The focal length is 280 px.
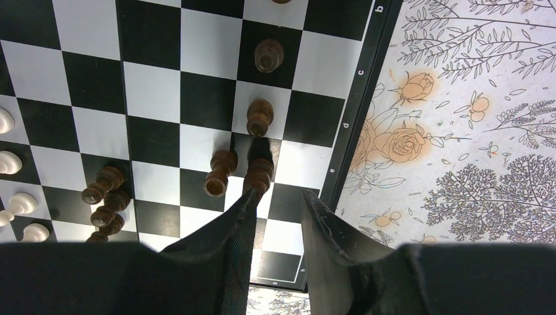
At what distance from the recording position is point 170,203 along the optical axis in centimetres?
20.0

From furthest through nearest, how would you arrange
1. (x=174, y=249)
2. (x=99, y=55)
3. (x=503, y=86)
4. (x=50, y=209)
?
(x=50, y=209) → (x=503, y=86) → (x=99, y=55) → (x=174, y=249)

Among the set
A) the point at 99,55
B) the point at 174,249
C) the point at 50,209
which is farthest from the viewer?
the point at 50,209

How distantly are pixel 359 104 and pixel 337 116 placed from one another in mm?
14

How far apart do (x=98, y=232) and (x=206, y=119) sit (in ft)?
0.356

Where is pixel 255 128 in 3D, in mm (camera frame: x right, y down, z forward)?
(-13, -17, 147)

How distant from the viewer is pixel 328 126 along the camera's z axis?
0.560 feet

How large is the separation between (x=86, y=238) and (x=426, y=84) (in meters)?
0.264

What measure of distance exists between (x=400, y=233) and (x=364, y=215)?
37mm

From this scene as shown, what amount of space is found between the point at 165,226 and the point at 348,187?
0.139 m

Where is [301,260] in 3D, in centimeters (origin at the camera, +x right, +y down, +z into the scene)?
(1.7, 7.9, 22.4)

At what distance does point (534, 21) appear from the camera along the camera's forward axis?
0.157m

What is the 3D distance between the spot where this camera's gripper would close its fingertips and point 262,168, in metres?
0.028

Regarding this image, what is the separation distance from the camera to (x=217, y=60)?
6.06 inches

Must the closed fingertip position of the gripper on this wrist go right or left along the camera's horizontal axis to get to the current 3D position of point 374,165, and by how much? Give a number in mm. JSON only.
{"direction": "right", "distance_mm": 68}

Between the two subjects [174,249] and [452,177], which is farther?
[452,177]

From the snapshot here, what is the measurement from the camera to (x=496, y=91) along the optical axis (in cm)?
17.5

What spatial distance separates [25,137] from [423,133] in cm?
25.7

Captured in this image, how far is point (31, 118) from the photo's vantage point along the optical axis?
171 millimetres

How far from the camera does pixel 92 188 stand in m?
0.168

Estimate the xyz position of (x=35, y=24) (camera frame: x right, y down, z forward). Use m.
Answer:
(-0.128, -0.071, 0.147)

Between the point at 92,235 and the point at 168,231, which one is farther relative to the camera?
the point at 168,231

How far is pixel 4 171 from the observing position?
17.9cm

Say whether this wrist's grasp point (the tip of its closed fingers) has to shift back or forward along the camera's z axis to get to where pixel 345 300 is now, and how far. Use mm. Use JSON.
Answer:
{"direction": "back", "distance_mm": 93}

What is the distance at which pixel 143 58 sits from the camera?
6.05 inches

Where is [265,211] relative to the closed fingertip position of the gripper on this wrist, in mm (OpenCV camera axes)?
(-10, 18, 52)
